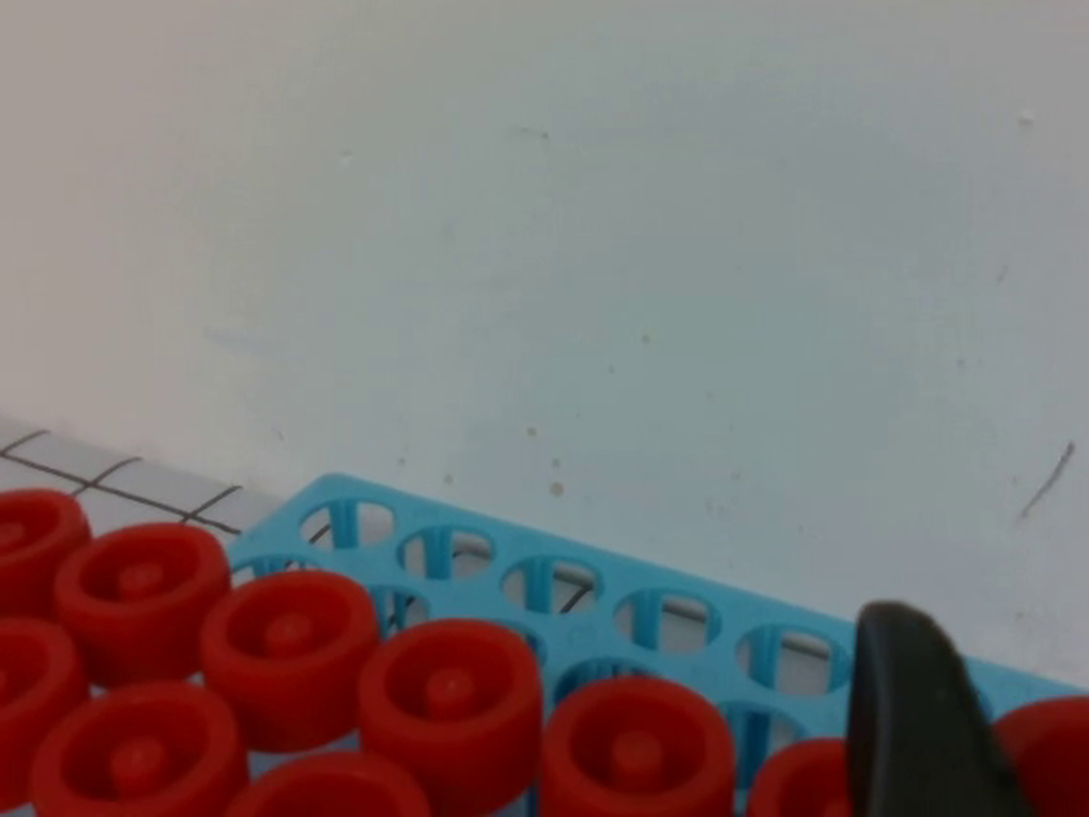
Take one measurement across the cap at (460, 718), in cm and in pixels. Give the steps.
True span ≈ 2.6 cm
Opposite edges: (360, 718), (540, 718)
Span in pixels = 540 − 360 = 180 px
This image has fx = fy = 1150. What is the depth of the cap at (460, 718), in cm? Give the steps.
Distance = focal length × true span / span in pixels = 1150 × 2.6 / 180 = 16.6 cm
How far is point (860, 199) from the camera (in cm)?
27.1
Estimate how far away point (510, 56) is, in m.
0.293
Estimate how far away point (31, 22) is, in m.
0.359
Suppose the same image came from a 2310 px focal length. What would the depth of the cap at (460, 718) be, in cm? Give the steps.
Distance = focal length × true span / span in pixels = 2310 × 2.6 / 180 = 33.4 cm
